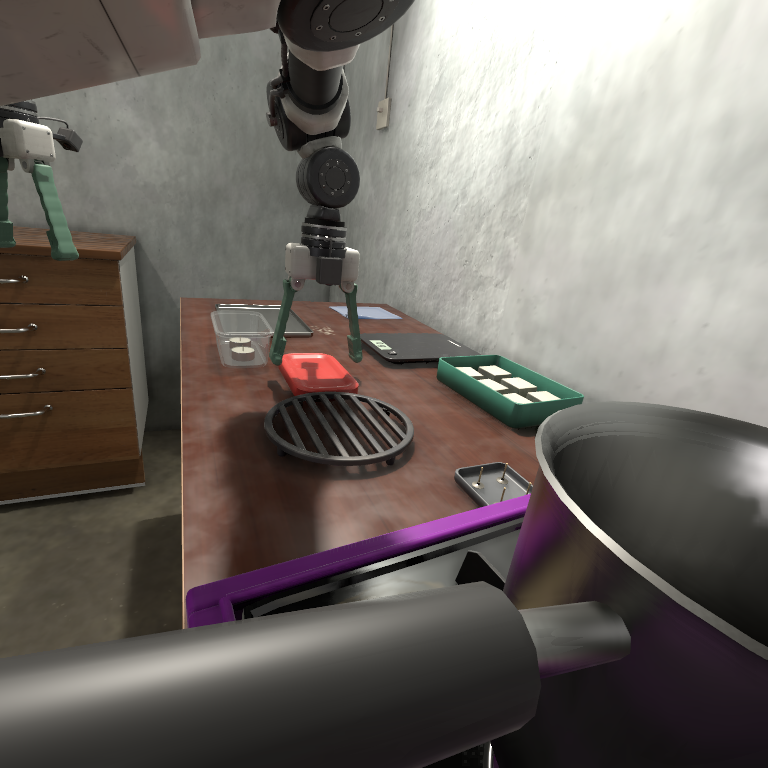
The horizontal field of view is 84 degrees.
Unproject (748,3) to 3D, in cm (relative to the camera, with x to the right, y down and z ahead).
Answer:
(42.4, -44.3, 49.2)

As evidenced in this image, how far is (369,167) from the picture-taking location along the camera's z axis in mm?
1489

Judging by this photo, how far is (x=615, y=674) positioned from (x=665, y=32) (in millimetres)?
804

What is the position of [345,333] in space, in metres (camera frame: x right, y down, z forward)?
(-0.087, -0.115, 0.961)

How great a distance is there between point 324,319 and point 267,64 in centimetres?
115.3

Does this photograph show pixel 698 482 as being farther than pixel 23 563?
No

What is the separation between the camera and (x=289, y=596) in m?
0.193

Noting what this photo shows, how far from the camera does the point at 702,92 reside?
54.0 cm

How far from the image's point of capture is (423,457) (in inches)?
19.31

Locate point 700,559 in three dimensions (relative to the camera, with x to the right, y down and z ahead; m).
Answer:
(0.119, 0.066, 0.159)

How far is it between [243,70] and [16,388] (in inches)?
51.42

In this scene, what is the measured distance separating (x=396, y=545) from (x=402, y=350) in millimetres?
616

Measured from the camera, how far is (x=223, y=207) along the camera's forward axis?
1.664m

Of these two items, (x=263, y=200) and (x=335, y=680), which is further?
(x=263, y=200)

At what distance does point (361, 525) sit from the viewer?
0.371m

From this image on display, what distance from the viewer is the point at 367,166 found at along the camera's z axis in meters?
1.504

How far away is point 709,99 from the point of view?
53.3 cm

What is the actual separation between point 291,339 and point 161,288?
3.638 feet

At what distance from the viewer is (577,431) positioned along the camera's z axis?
5.42 inches

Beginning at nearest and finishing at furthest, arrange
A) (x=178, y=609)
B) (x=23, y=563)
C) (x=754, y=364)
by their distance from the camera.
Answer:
(x=754, y=364) → (x=178, y=609) → (x=23, y=563)

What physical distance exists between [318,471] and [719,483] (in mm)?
350

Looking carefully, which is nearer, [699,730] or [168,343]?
[699,730]

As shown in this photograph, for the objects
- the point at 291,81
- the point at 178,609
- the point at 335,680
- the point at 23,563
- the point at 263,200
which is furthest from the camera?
the point at 263,200
